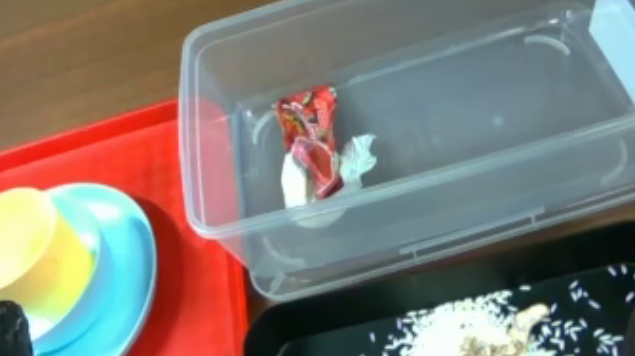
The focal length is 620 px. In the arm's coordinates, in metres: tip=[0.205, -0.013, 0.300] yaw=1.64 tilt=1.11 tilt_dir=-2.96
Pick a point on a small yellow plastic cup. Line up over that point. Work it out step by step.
Small yellow plastic cup: at (19, 259)
Spot straight below the gripper: below the image
Gap right in the image ≈ -0.253 m
Gap up in the image ≈ 0.137 m
Image right, in the arm's axes = (cos(yaw), sin(yaw)) = (cos(1.64), sin(1.64)) = (-0.069, 0.998)
Image up, in the arm's axes = (-sin(yaw), cos(yaw)) = (-0.998, -0.069)
Move = gap right · image right + gap up · image up = -0.253 · (-0.069, 0.998) + 0.137 · (-0.998, -0.069) = (-0.119, -0.262) m
Goal = tip + move = (0.205, -0.013) + (-0.119, -0.262) = (0.086, -0.275) m
Length of the move = √((-0.119)² + (-0.262)²) = 0.288 m
Lined up already (within 0.02 m)? 0.288 ≥ 0.02, so no
